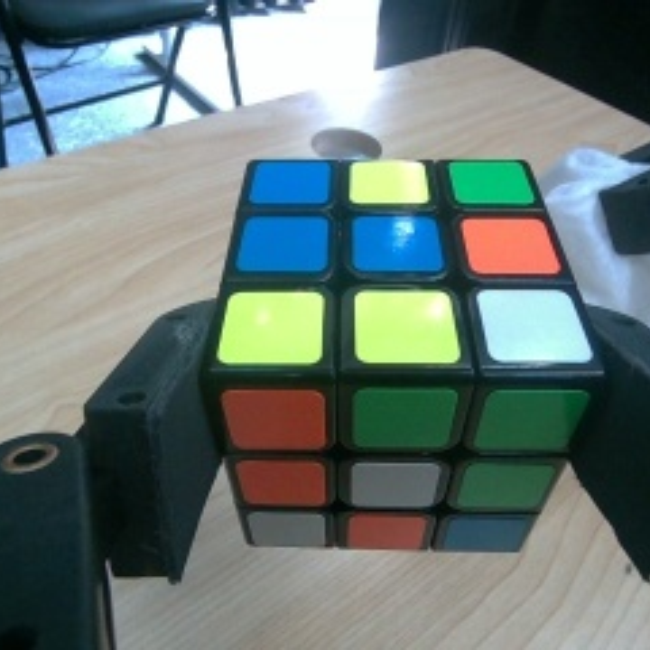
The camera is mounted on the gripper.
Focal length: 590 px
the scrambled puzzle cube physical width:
2 inches
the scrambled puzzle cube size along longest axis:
3 inches
